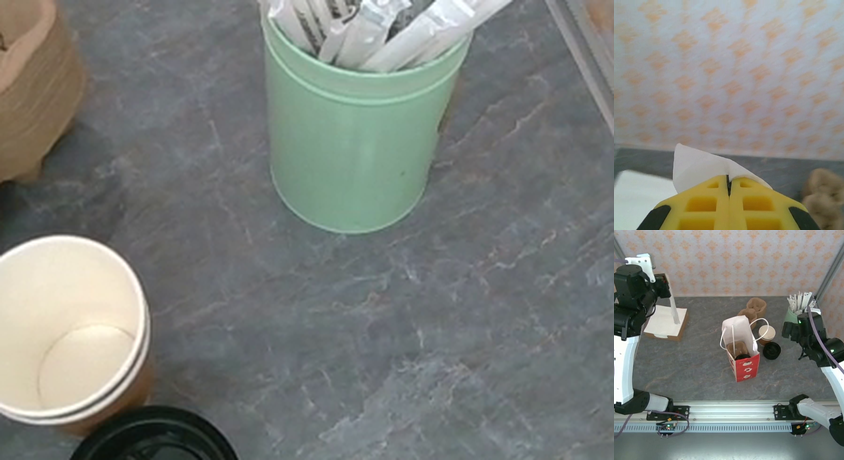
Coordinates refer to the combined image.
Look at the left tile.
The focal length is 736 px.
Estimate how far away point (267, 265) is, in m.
0.467
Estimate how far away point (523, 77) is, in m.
0.535
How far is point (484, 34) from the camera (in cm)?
55.5
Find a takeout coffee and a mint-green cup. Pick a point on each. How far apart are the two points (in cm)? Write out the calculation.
Takeout coffee: pixel (53, 335), depth ≈ 41.6 cm
Mint-green cup: pixel (363, 137), depth ≈ 38.4 cm
Offset across the image ≈ 20.3 cm
Depth offset = 41.6 - 38.4 = 3.2 cm
Total distance = sqrt(offset across the image^2 + depth offset^2) = sqrt(20.3^2 + 3.2^2) = 20.6 cm
